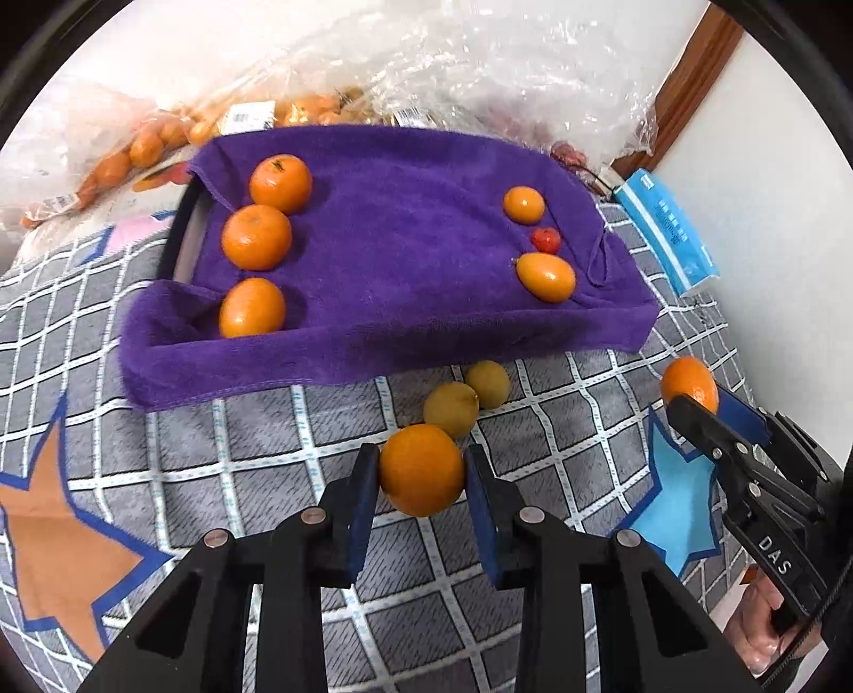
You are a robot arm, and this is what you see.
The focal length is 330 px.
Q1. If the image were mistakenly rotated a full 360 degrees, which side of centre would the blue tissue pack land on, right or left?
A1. Right

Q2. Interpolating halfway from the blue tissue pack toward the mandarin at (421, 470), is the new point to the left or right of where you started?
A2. Left

